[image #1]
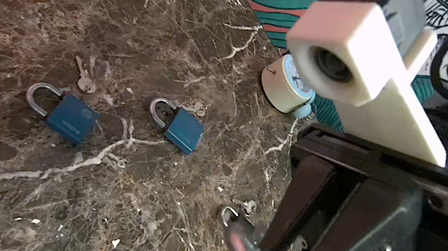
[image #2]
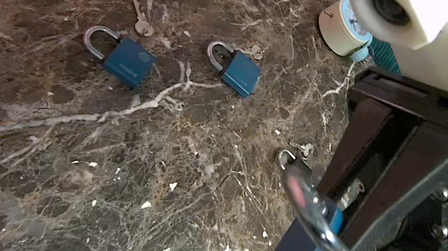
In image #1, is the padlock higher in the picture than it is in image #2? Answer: no
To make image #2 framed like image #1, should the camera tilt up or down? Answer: up
